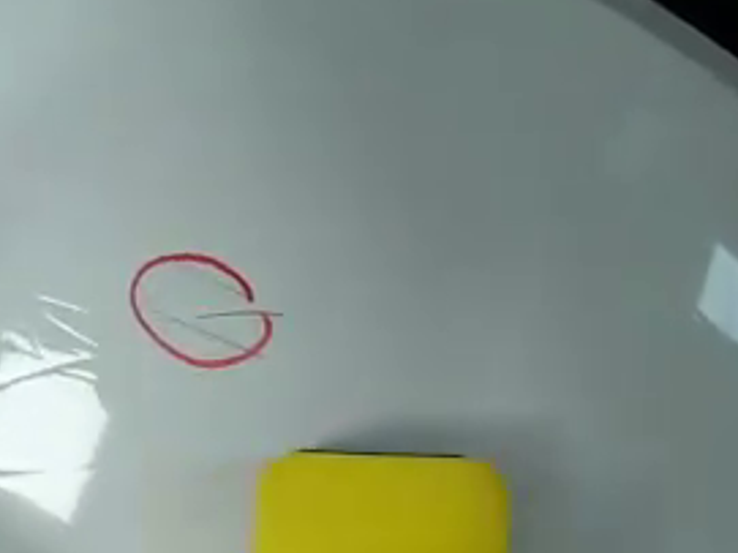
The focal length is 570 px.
How far away does the spot at pixel <140, 213> sit from the point where this was shot? 6 inches
At what distance from the camera does the spot at pixel <627, 284> appear? 6 inches
how far apart the spot at pixel <663, 518> and the spot at pixel <115, 450> 6 inches
Pick the nearer of the spot at pixel <115, 450> and the spot at pixel <516, 118>. the spot at pixel <115, 450>
Find the distance between the spot at pixel <663, 518> and the camera. 5 inches
Is the spot at pixel <644, 246> more than 3 inches from where the picture was taken? Yes or no? yes
Range to the spot at pixel <369, 134>? 6 inches
